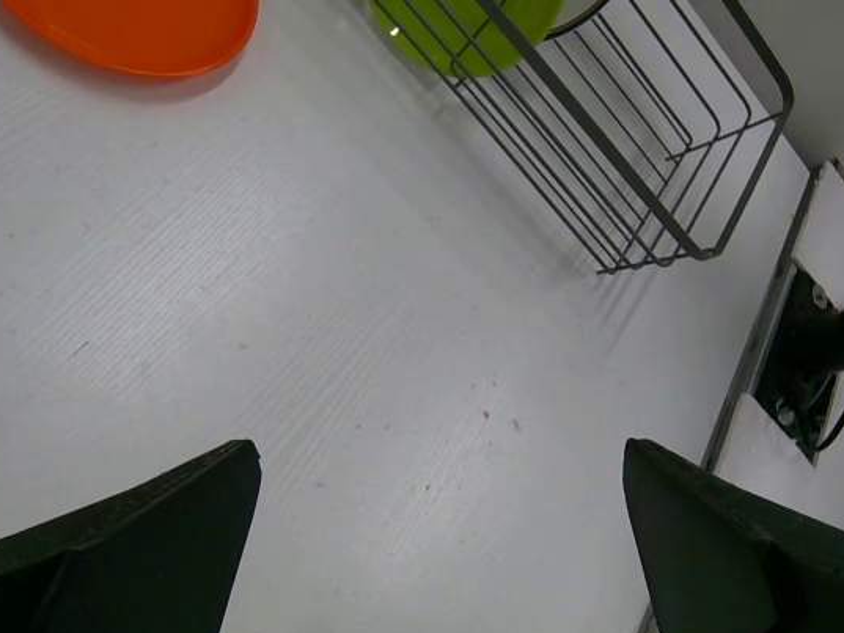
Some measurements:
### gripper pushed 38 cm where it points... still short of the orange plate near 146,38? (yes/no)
No

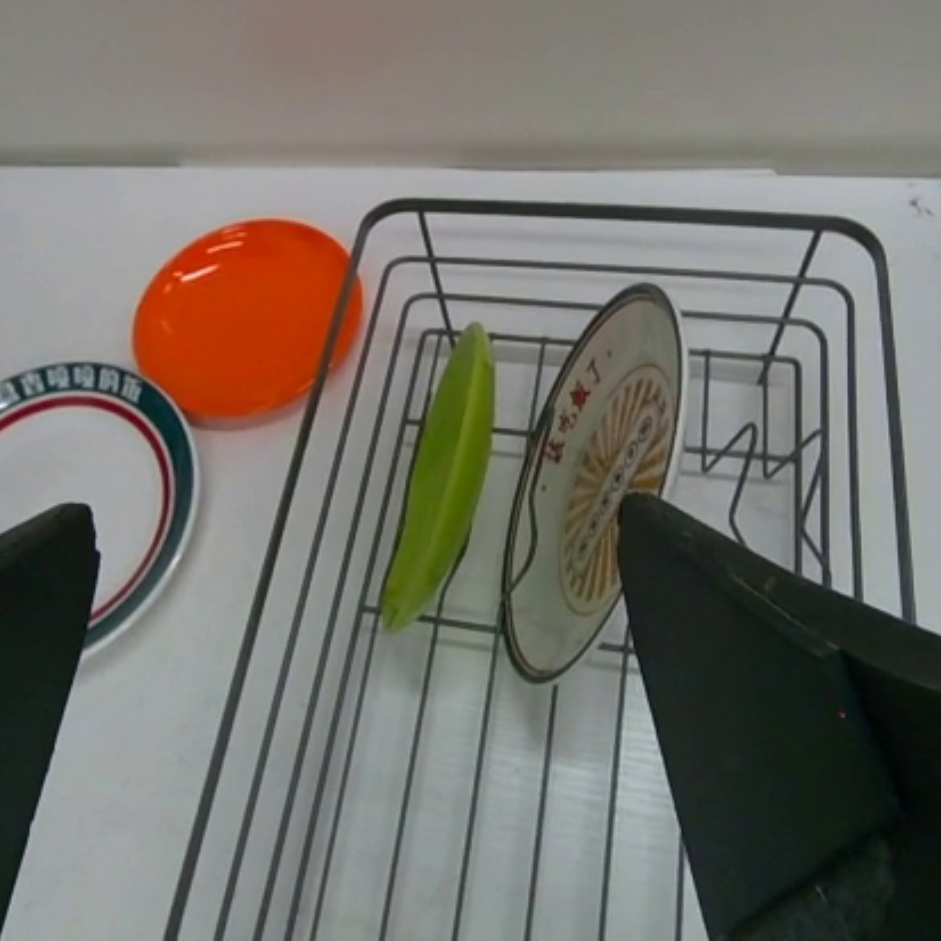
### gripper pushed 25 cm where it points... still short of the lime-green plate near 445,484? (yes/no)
No

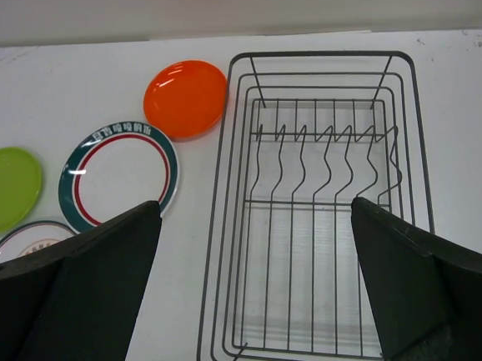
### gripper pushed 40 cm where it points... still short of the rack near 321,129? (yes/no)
No

